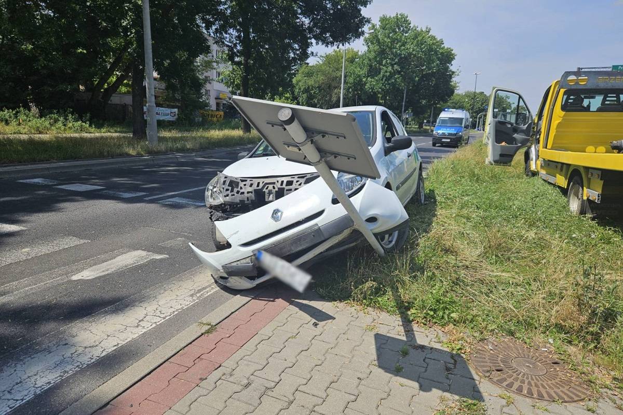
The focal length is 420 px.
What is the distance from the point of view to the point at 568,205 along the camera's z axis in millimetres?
7422

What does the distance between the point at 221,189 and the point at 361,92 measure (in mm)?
53831

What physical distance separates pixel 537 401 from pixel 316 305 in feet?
6.12

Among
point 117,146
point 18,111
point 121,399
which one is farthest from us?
point 18,111

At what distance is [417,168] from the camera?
7.16 metres

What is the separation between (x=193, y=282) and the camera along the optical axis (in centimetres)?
444

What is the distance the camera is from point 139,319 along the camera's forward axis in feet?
11.8

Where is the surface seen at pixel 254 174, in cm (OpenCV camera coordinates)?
(-61, -35, 445)

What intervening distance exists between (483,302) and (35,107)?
30.3m

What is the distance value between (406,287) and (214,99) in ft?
205

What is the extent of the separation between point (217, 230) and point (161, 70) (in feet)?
55.5

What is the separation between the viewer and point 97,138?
1639 cm

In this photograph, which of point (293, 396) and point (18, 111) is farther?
point (18, 111)

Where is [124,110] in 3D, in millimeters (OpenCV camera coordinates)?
(-14972, -7787, 33719)

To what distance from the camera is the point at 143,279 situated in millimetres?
4473

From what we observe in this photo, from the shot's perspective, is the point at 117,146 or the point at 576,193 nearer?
the point at 576,193

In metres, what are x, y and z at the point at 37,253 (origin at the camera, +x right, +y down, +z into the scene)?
(-3.28, 0.56, 5.05)

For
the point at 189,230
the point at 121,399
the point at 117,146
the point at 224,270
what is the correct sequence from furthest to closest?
the point at 117,146 → the point at 189,230 → the point at 224,270 → the point at 121,399

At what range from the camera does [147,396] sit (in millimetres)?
2570

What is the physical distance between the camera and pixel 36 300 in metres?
3.87

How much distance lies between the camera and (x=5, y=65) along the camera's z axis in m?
25.0

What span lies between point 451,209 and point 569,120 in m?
4.42
